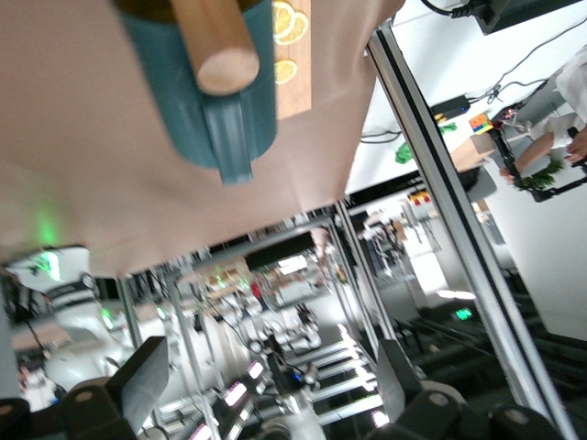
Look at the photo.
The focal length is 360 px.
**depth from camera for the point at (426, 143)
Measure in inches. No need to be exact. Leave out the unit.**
22

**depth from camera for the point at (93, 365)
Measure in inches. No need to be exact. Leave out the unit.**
40

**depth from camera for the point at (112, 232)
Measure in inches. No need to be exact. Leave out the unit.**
44

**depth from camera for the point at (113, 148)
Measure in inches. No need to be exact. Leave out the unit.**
27

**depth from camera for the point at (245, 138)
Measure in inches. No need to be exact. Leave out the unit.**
7

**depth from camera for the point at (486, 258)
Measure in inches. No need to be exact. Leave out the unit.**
20

